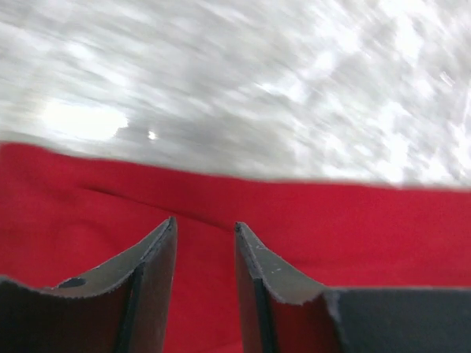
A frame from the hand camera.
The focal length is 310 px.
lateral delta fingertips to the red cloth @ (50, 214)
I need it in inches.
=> 5.2 inches left
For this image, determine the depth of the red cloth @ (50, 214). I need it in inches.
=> 10.0 inches
